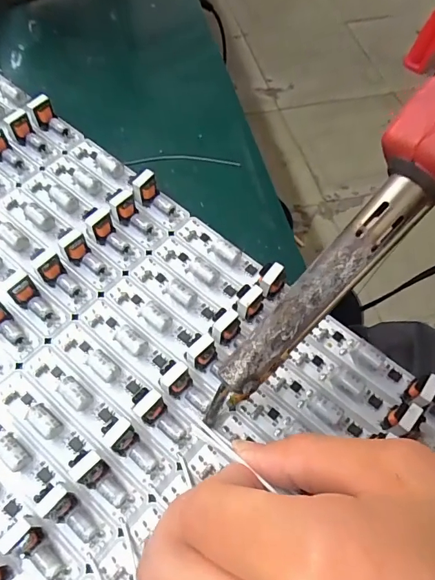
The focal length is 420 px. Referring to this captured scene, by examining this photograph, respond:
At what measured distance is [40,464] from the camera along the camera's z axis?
149 millimetres

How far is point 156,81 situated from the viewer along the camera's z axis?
0.270 metres

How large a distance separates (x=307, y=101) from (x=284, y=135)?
0.189m

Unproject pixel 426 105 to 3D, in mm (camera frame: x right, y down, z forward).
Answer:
(58, -50, 126)

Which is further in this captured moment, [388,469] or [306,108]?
[306,108]

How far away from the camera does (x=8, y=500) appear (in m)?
0.142

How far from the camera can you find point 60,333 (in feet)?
0.578

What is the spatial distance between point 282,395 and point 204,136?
0.495 feet

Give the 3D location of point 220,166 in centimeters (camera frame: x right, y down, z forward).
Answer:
(0.1, -6.3, 23.2)

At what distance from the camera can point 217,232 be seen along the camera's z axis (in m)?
0.207

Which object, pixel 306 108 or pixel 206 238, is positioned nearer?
pixel 206 238

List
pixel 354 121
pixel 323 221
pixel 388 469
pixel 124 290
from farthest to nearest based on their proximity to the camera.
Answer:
pixel 354 121, pixel 323 221, pixel 124 290, pixel 388 469

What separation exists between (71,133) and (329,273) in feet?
0.552

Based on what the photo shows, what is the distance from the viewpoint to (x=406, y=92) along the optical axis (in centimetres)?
157.2

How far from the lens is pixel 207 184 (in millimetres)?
227

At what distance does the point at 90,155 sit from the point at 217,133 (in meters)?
0.070

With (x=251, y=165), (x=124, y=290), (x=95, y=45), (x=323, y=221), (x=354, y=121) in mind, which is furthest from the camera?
(x=354, y=121)

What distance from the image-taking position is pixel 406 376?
17.3 cm

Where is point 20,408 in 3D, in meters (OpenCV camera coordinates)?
(-0.077, 0.047, 0.159)

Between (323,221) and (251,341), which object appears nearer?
(251,341)

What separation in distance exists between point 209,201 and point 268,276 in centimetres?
6.1

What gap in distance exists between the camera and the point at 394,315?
103.7 centimetres

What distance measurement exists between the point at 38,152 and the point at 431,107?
183 millimetres
